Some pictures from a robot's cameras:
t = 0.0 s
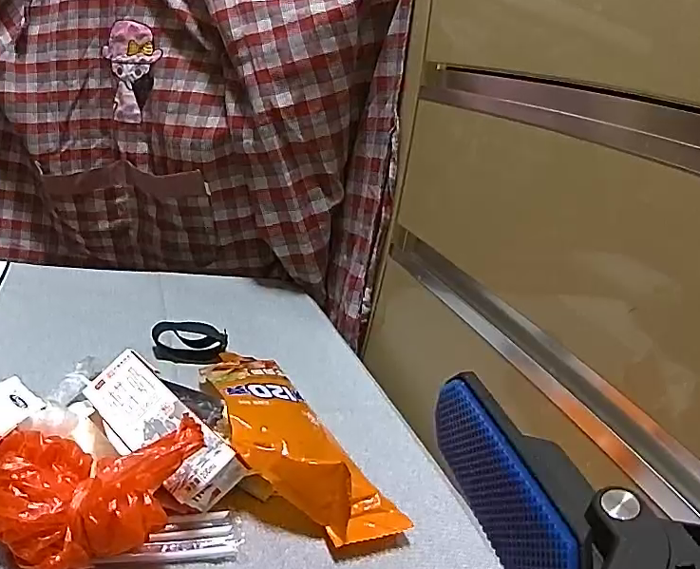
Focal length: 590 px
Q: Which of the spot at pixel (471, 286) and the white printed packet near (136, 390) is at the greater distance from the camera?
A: The spot at pixel (471, 286).
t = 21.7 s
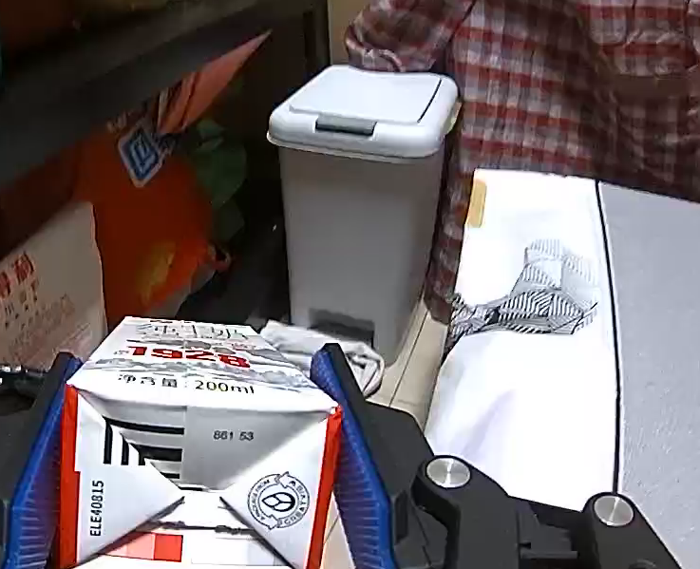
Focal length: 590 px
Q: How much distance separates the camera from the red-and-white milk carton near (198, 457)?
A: 8.7 centimeters.
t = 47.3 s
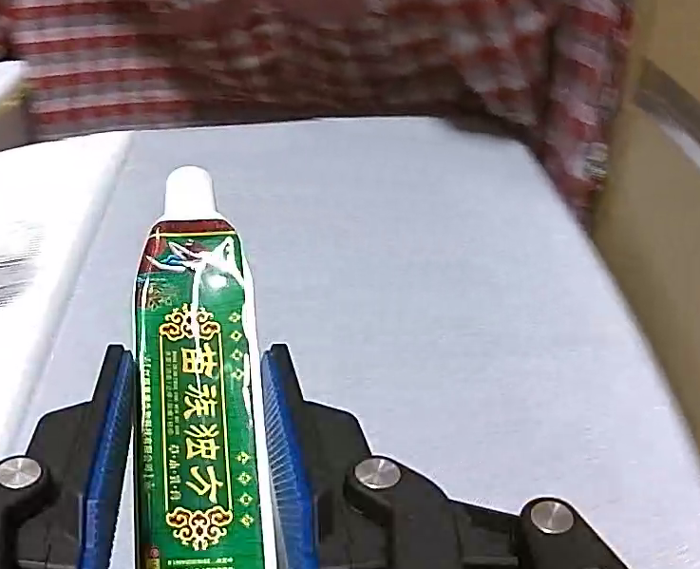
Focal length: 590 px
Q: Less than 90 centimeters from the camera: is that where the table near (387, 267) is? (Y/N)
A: Y.
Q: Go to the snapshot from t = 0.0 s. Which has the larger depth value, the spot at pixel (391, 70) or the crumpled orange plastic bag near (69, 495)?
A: The spot at pixel (391, 70).
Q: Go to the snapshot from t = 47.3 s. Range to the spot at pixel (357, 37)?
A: 57.5 centimeters.
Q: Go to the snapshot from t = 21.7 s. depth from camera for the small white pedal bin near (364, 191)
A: 64.5 centimeters.
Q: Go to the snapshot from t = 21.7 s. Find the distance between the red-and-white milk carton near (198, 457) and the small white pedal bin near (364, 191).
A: 57.5 centimeters.
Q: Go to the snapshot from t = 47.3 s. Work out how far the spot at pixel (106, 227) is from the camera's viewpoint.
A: 42.8 centimeters.
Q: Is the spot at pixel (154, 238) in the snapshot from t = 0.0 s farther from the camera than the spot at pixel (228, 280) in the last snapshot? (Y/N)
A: Y.
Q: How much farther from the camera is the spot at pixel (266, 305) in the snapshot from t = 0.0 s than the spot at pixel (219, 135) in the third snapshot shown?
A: 17.2 centimeters.
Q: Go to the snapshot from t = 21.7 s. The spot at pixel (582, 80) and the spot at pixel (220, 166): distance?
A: 52.8 centimeters.
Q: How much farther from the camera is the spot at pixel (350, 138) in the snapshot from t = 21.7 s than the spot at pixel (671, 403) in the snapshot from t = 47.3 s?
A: 27.0 centimeters.
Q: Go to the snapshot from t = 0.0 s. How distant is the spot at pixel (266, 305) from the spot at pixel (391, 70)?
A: 31.8 centimeters.
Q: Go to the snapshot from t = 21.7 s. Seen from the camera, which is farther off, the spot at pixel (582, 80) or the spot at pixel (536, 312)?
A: The spot at pixel (582, 80).
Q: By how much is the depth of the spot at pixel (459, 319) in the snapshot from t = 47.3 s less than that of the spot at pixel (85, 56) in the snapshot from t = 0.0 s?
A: 38.2 centimeters.
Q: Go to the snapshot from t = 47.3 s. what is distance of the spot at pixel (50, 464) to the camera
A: 7.8 centimeters.
